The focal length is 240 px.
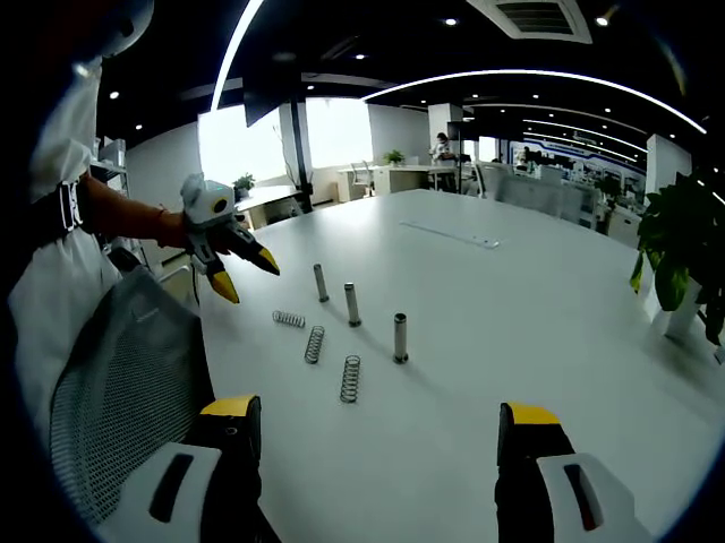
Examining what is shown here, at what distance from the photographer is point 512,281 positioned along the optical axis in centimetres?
37.2

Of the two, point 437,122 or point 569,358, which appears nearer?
point 569,358

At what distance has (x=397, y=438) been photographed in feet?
0.574

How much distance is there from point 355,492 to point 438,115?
6.328 m

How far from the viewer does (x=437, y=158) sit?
3908mm

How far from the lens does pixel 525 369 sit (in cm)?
21.7

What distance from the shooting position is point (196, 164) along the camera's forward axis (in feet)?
9.187

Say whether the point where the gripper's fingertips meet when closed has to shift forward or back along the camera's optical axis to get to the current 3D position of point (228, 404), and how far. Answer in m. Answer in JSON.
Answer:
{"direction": "back", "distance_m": 0.042}

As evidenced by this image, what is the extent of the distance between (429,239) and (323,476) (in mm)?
529

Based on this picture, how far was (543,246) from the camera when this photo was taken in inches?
20.01

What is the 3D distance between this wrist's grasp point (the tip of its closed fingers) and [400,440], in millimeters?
82

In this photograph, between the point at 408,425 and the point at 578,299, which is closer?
the point at 408,425

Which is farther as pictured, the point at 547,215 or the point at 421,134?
the point at 421,134

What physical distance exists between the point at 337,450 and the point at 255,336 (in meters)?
0.200

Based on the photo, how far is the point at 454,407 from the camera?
0.638 feet

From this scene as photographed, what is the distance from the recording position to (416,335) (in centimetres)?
28.5

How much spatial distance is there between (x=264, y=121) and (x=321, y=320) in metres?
4.650

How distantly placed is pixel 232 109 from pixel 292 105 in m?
3.624

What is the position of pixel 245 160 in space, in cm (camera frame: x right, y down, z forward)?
(-225.0, -229.1, 334.3)

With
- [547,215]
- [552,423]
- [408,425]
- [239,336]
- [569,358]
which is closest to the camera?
[552,423]

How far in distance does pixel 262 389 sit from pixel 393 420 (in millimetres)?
142

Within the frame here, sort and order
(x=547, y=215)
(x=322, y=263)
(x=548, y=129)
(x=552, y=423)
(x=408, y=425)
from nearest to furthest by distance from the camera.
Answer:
(x=552, y=423)
(x=408, y=425)
(x=322, y=263)
(x=547, y=215)
(x=548, y=129)

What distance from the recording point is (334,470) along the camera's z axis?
0.498ft

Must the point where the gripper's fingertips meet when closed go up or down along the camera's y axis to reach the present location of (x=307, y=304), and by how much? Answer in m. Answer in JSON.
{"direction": "up", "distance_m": 0.039}

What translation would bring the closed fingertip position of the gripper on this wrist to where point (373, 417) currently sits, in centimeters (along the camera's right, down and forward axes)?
(-0.4, 5.4, 6.9)

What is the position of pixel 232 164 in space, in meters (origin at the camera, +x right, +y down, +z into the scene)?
(-2.434, -2.180, 3.235)

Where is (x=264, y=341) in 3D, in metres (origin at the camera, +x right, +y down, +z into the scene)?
(-0.144, 0.068, 0.292)
